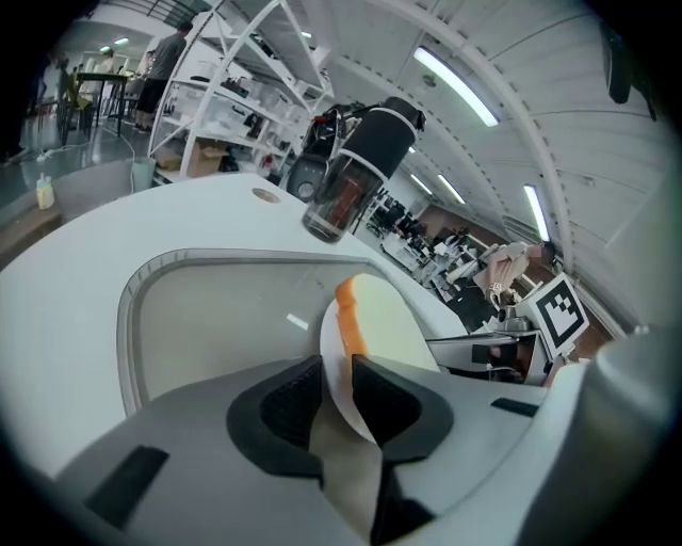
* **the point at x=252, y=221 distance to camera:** 0.19 m
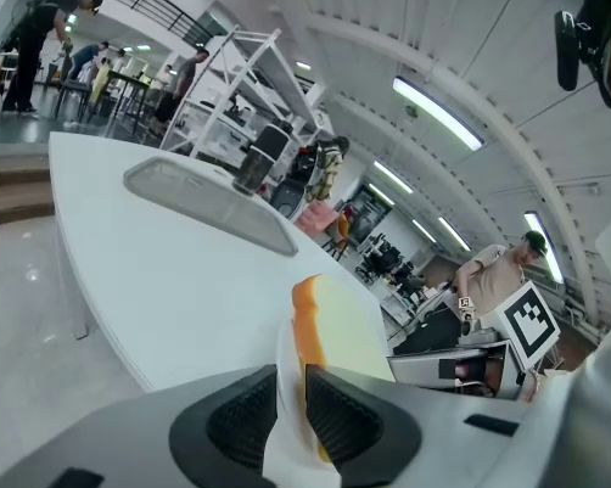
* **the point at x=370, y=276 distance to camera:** 4.62 m
